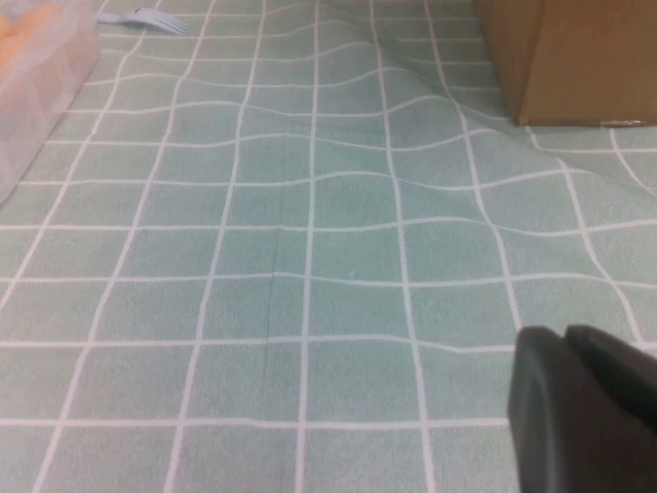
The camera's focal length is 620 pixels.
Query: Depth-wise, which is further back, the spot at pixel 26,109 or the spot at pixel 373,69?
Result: The spot at pixel 373,69.
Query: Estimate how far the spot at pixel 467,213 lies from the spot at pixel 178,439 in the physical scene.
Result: 16.1 cm.
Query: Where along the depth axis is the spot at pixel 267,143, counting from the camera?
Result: 33.3 cm.
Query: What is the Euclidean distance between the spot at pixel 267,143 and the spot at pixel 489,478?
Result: 20.5 cm.
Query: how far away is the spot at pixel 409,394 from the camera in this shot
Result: 21.9 cm.
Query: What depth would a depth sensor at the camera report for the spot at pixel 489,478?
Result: 19.6 cm.
